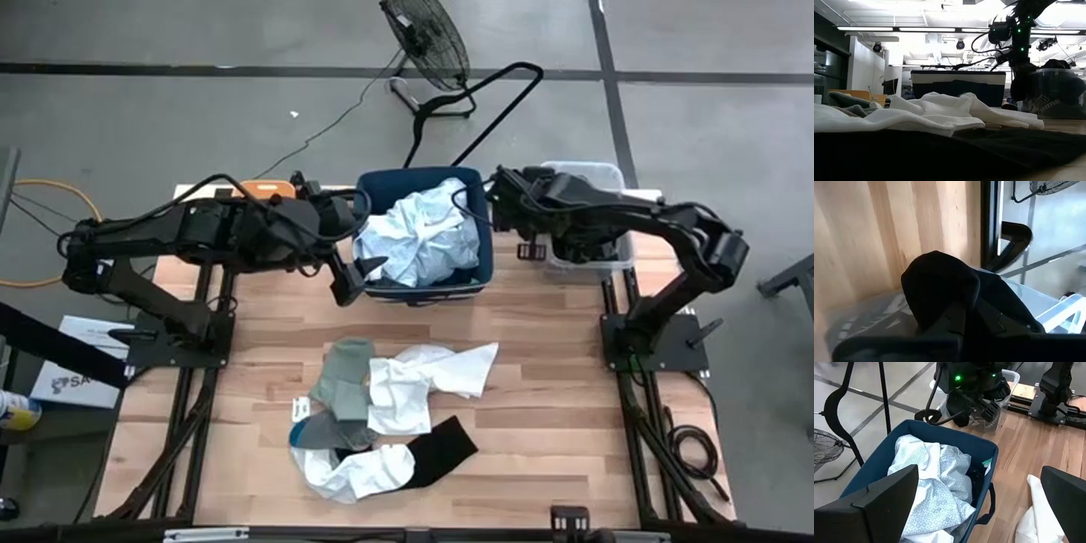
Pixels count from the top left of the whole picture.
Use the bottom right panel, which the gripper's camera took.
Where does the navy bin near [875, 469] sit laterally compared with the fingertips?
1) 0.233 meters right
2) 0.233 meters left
2
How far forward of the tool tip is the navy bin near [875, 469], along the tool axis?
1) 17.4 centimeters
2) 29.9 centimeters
2
